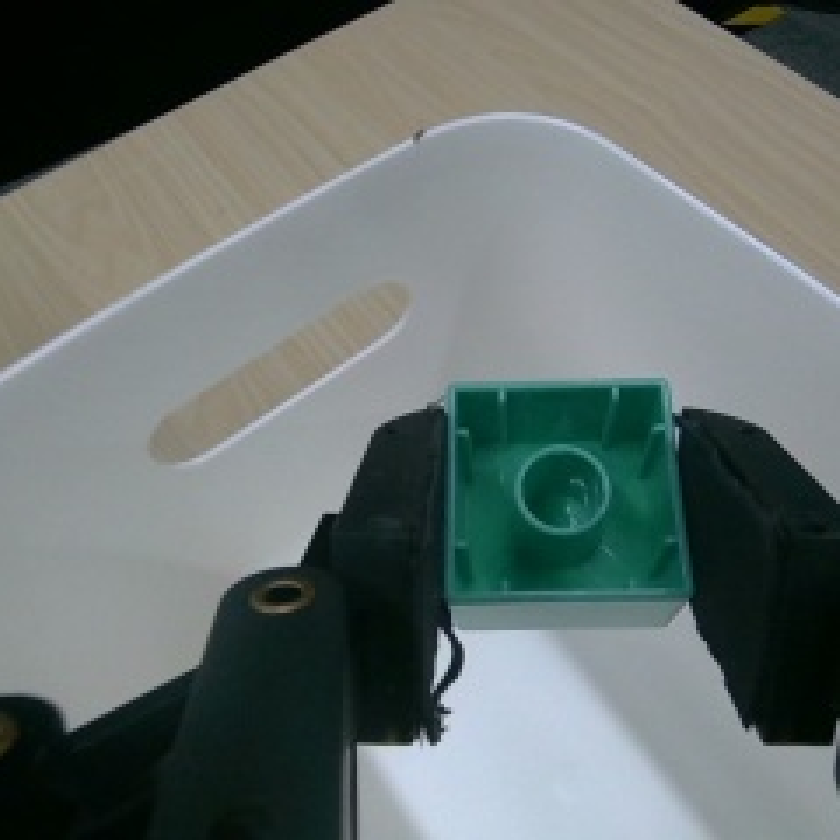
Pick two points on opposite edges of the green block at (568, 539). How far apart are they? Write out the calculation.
Real size: about 3.1 cm
Opposite edges: (568, 383), (568, 624)
Apparent size = 624 - 383 = 241 px
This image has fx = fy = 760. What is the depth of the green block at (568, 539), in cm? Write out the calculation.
Distance = focal length * real size / apparent size = 760 * 3.1 / 241 = 9.8 cm
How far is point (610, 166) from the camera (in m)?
0.184
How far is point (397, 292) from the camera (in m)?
0.355
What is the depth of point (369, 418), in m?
0.252
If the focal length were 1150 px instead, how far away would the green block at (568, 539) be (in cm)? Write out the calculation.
Distance = focal length * real size / apparent size = 1150 * 3.1 / 241 = 14.8 cm
